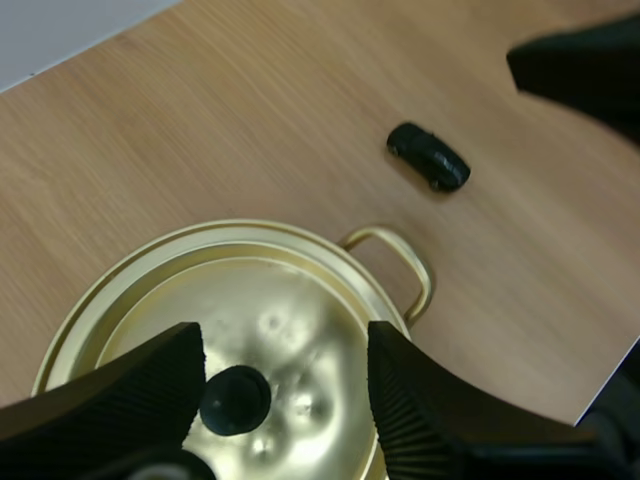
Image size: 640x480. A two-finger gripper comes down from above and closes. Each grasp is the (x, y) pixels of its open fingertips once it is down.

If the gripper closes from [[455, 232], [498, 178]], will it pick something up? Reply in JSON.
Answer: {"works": false, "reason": "misses"}

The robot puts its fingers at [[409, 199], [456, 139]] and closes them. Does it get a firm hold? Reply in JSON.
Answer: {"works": true}

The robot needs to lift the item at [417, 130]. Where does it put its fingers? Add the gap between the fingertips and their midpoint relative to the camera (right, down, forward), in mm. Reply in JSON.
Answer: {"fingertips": [[380, 129], [473, 187]], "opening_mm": 85, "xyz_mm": [78, -63, 303]}

